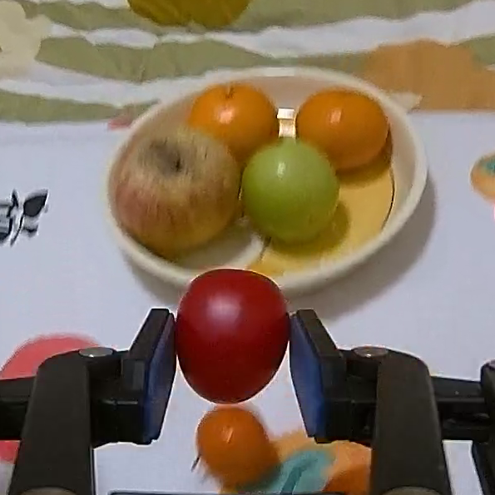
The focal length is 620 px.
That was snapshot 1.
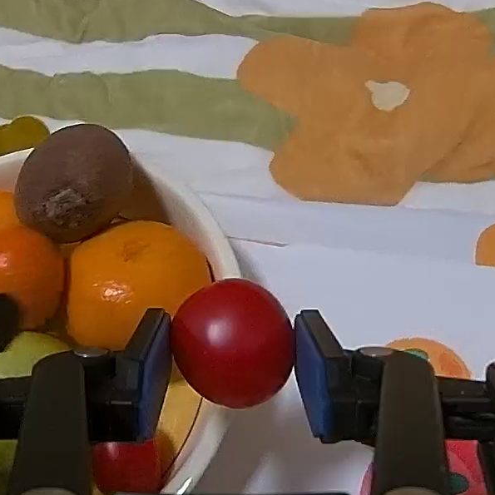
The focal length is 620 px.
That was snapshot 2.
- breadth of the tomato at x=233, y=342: 2.7 cm
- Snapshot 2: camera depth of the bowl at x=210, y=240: 23.3 cm
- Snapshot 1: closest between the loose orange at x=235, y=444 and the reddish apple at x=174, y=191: the loose orange
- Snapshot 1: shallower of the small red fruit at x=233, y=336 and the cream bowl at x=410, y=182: the small red fruit
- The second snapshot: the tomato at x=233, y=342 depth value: 13.0 cm
